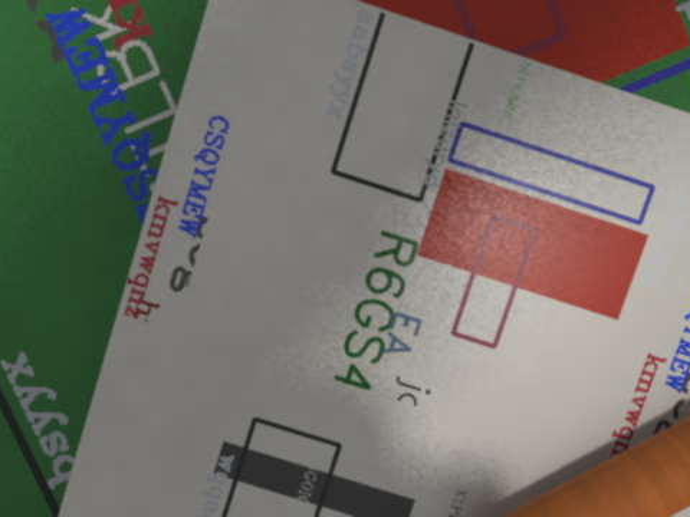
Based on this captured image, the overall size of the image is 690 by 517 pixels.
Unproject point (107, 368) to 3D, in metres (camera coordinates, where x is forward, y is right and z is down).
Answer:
(0.136, -0.052, 0.024)

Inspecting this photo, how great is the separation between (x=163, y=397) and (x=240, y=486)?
0.03m

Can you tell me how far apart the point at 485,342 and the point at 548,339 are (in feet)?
0.05

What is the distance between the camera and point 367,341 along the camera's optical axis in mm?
133

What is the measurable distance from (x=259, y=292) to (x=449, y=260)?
0.04m

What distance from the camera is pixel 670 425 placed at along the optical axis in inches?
5.16

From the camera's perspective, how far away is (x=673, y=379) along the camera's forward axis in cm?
13.0

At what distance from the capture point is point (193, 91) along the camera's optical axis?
12.9 centimetres

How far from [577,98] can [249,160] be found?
0.07 metres

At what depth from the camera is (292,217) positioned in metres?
0.13

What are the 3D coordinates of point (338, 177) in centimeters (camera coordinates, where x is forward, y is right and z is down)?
(13.0, -0.1, -1.8)

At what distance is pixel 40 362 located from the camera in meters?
0.15

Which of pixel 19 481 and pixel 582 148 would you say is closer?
pixel 582 148

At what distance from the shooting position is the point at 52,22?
141 mm

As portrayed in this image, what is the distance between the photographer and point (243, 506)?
0.450ft
